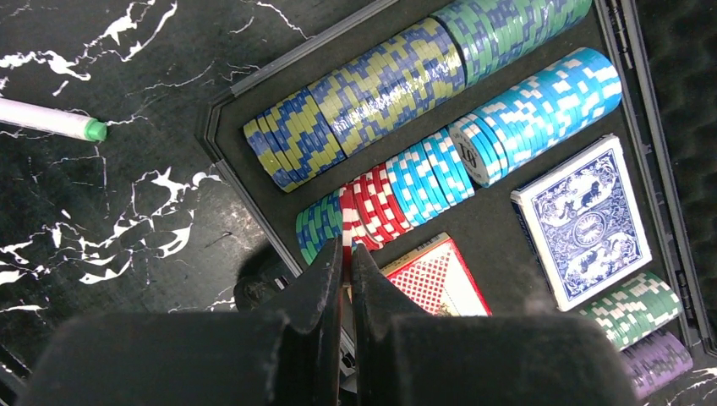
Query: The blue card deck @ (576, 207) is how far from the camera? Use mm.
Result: 206 mm
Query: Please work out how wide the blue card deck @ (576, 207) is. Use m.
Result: 0.067 m
